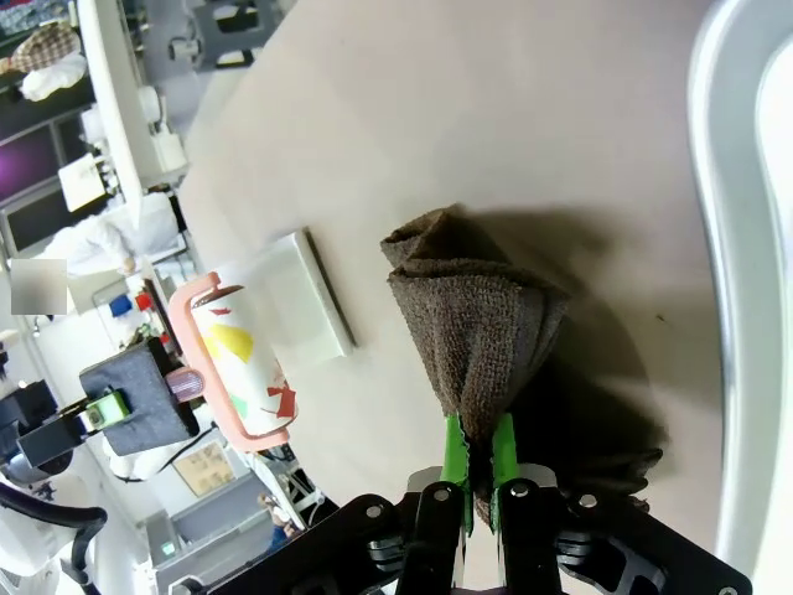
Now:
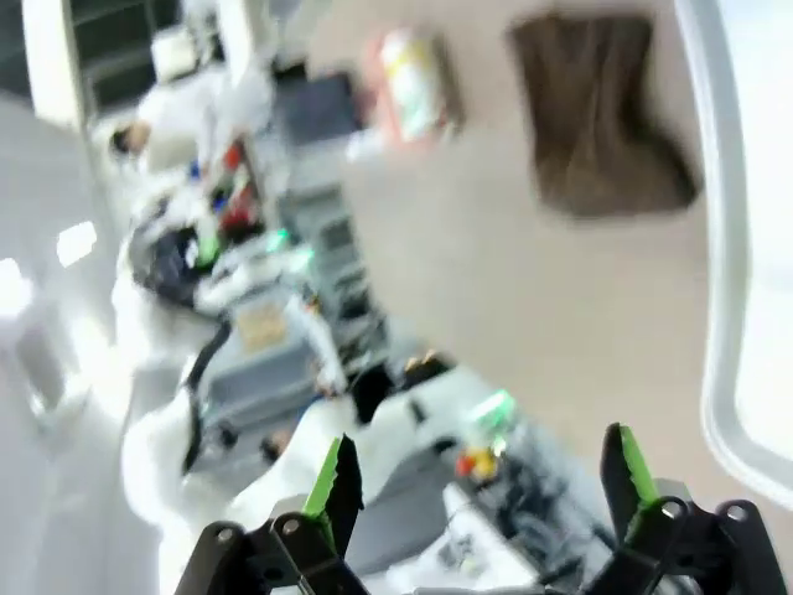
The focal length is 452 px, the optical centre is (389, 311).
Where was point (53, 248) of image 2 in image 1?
out of view
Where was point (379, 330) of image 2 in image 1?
hidden
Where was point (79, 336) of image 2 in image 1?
hidden
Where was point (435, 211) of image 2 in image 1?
[345, 430]
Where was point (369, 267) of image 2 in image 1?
[293, 451]
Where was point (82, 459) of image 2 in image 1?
out of view
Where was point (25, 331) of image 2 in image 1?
out of view
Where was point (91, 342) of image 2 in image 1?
hidden
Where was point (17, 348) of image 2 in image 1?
out of view
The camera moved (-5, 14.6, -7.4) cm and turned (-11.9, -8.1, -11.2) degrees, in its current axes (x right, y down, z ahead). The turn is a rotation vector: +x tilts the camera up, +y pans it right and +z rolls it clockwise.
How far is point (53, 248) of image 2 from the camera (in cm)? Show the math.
In image 1: out of view, so can't triangulate
Estimated depth ≈ 293.9 cm
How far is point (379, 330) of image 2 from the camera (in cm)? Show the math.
In image 1: hidden, so can't triangulate
Estimated depth ≈ 255.8 cm
